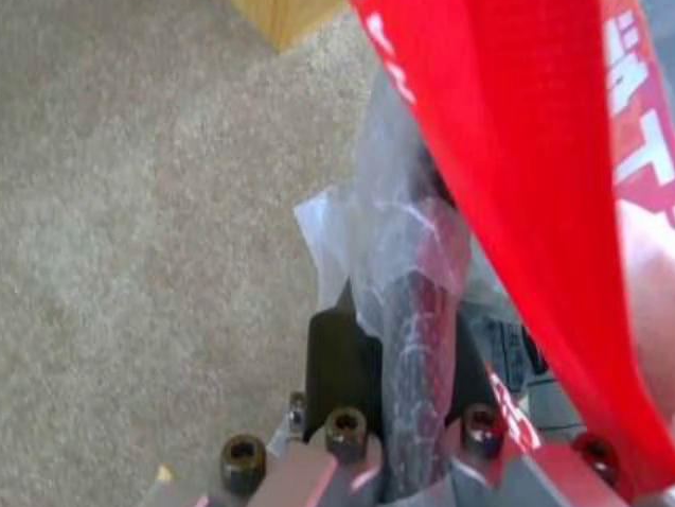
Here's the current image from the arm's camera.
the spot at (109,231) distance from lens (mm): 445
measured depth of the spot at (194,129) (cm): 51.5
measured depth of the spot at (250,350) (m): 0.423
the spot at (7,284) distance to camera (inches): 15.9
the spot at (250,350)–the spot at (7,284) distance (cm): 19.5
